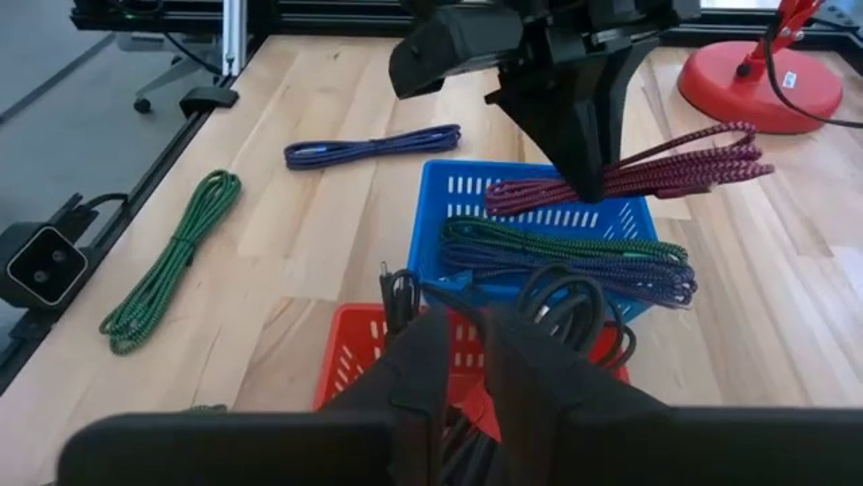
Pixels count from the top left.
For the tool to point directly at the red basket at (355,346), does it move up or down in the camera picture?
down

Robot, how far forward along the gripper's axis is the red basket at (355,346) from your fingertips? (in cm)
11.5 cm

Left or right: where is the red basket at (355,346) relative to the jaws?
left

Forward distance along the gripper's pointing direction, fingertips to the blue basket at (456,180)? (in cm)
23.1 cm

